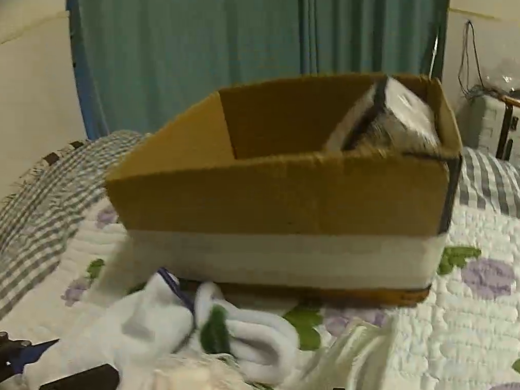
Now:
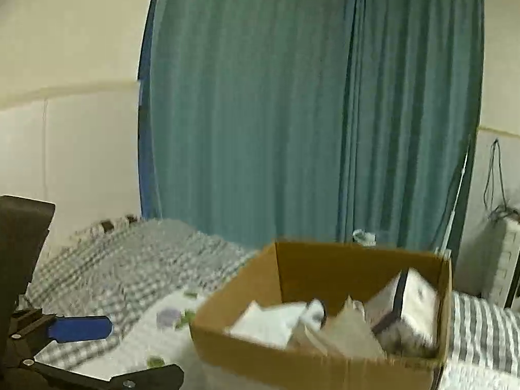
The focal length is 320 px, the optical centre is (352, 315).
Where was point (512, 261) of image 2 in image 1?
[494, 138]
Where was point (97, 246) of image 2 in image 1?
[42, 181]
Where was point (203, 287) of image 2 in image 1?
hidden
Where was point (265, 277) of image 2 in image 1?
[209, 130]
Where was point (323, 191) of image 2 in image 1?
hidden
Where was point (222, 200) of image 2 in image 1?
[173, 106]
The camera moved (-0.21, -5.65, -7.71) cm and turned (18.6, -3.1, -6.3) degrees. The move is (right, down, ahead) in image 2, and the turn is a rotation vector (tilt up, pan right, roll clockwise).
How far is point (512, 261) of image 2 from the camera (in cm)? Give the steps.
In image 1: (494, 138)
Lens distortion: too large to triangulate
Depth ~ 155.9 cm
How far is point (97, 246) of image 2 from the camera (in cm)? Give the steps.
In image 1: (42, 181)
Lens distortion: too large to triangulate
Depth ~ 64.8 cm
